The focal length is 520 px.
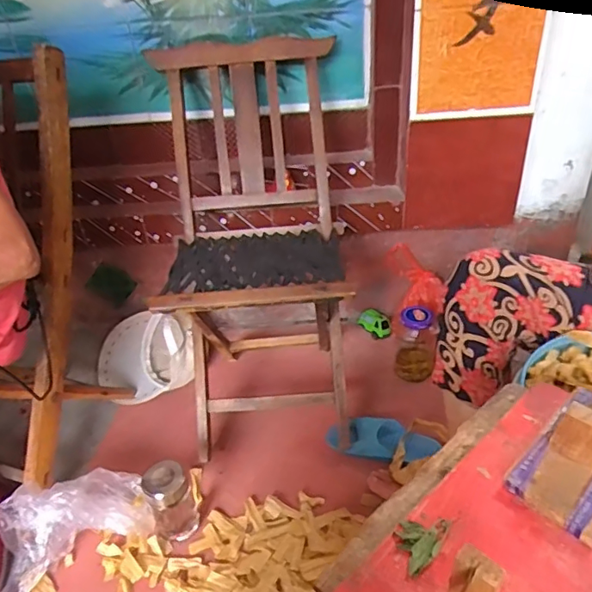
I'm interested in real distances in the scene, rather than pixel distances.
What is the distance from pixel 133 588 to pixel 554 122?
122.1 cm

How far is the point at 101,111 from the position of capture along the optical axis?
1145 mm

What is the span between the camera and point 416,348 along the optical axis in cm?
122.1

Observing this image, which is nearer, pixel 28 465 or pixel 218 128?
pixel 28 465

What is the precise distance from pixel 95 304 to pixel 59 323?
44.1 centimetres

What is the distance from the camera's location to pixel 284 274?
0.936 metres

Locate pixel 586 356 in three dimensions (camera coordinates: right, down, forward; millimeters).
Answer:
(419, 87, 756)

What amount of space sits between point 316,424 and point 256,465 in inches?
5.72

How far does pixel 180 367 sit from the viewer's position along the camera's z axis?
121.1 centimetres

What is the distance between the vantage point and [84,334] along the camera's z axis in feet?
4.719

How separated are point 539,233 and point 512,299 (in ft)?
1.815

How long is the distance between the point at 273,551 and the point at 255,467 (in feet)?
0.584

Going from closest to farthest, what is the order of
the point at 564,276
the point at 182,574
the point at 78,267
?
1. the point at 564,276
2. the point at 182,574
3. the point at 78,267

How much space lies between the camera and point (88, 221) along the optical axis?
1.220 meters

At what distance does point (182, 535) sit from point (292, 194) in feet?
2.266

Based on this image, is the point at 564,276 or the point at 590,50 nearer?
the point at 564,276

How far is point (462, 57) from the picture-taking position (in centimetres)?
97.6

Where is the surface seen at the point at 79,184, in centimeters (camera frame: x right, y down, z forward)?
(-49.4, -25.4, 119.6)

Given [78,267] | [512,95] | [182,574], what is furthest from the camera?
[78,267]

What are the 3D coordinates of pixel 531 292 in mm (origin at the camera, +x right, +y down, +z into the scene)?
(354, -5, 789)

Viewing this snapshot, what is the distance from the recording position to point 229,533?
3.095 feet

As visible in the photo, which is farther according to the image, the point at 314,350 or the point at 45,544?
the point at 314,350

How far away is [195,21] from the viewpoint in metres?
1.082
